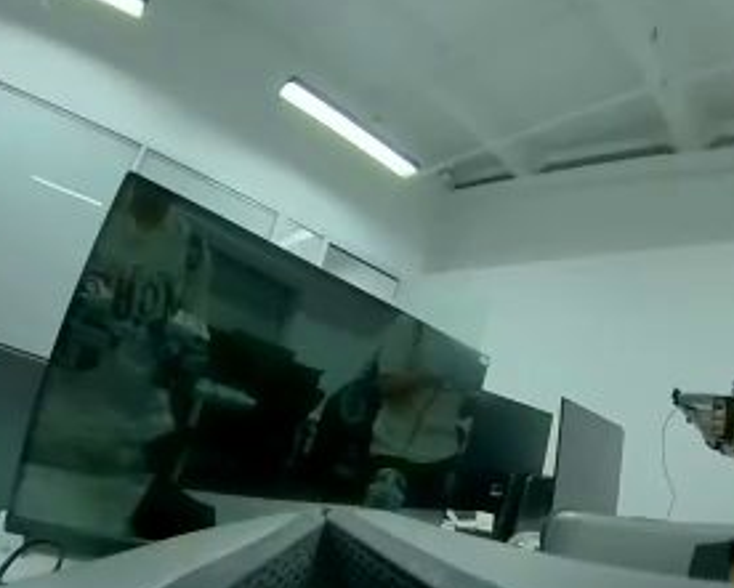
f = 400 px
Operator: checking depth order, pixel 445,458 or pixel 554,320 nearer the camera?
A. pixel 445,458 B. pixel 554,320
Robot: A
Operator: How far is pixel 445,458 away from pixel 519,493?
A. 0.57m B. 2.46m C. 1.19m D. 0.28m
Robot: A
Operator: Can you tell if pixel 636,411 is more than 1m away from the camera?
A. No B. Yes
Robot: B
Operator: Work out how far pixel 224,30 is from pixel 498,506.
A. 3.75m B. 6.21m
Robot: A
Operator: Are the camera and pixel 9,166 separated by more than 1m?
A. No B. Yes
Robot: B
